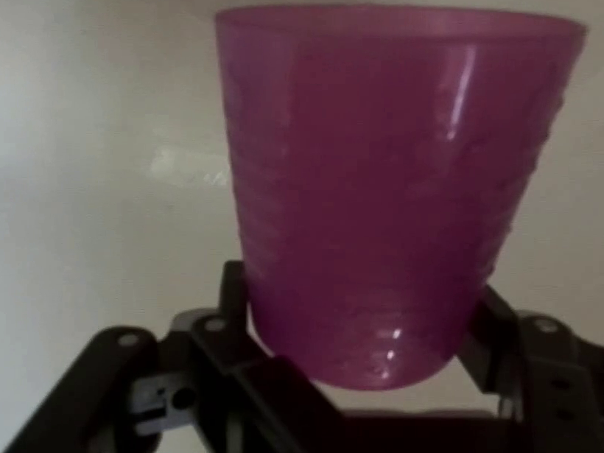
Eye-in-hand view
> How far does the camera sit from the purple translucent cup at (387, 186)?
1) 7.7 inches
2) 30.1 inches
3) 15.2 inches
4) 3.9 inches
4
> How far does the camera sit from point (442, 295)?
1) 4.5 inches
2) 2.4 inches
1
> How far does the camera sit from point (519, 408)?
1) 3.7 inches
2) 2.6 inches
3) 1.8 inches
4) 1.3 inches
1
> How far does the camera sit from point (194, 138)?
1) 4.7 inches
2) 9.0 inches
2
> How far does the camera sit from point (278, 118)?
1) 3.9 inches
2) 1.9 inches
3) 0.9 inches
1
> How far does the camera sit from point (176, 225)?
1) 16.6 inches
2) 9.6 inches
2
